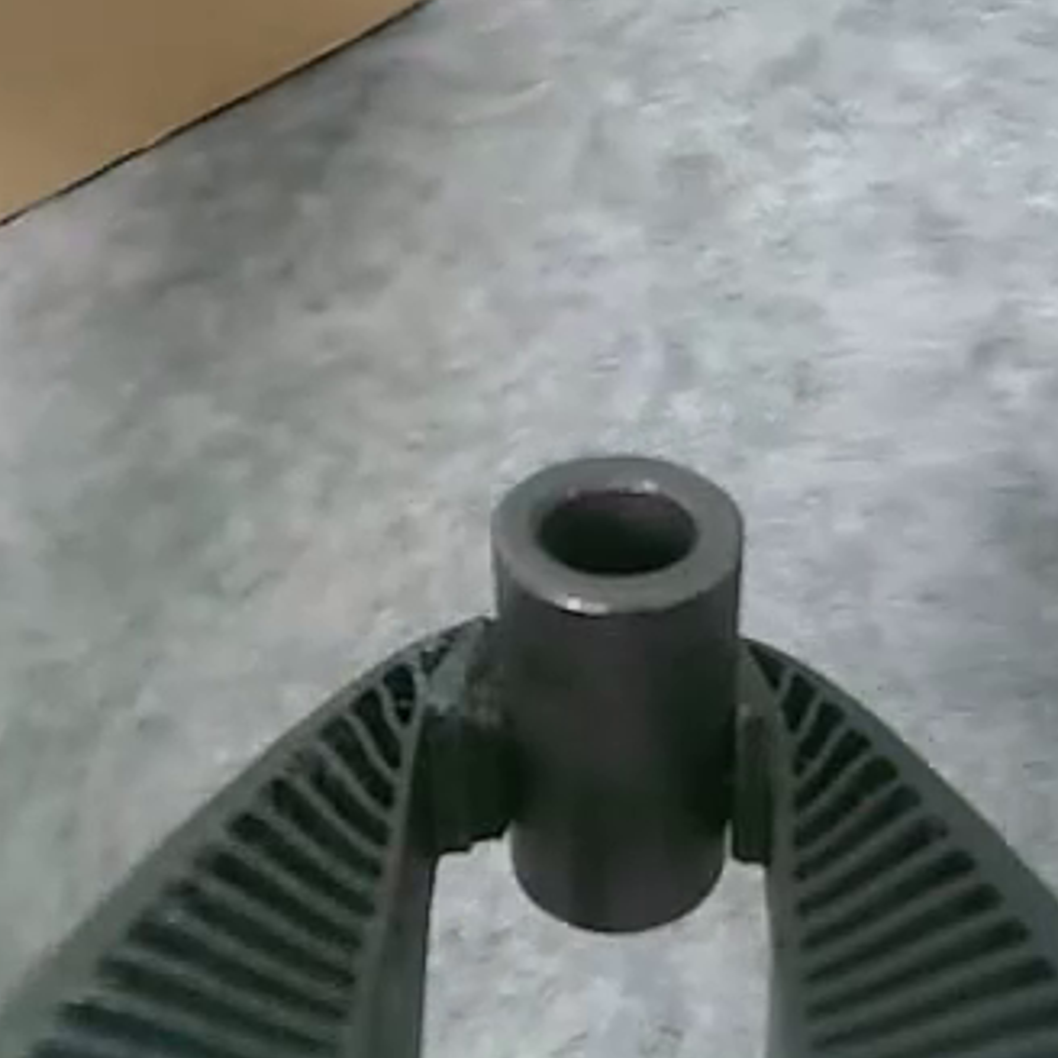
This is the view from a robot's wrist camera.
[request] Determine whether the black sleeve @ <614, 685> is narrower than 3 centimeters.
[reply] yes
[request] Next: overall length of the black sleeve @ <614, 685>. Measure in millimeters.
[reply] about 42 millimeters
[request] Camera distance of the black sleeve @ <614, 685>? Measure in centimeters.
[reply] about 11.1 centimeters
